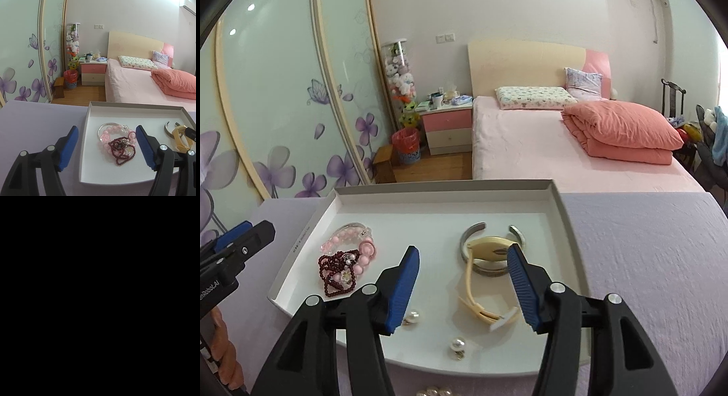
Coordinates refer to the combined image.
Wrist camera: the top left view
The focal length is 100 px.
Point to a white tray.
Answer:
(134, 105)

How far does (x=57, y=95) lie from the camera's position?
1.593 meters

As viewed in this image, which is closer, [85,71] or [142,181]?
[142,181]

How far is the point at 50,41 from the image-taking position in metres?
1.265

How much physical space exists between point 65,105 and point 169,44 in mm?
2486

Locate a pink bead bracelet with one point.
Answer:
(116, 134)

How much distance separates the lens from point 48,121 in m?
0.257

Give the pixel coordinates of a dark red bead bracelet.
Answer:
[123,149]

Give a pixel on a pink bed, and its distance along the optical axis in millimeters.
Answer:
[141,83], 1168 millimeters

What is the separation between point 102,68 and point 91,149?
167.3 cm

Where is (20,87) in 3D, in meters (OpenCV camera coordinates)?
(-0.778, -0.113, 0.819)

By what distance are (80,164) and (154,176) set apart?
0.479ft

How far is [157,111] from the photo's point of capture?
0.284 meters

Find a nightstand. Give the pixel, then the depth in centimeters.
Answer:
(93,73), 179.6 centimeters

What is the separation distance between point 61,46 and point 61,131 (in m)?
1.940

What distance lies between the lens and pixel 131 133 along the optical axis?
216 mm

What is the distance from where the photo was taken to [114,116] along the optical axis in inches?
11.01

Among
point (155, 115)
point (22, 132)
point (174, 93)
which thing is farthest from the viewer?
point (174, 93)

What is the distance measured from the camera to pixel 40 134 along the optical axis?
220 millimetres

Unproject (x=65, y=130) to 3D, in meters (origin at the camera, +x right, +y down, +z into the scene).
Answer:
(-0.080, 0.080, 0.238)

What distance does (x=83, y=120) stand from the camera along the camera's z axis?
270mm

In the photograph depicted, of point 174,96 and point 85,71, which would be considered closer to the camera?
point 174,96
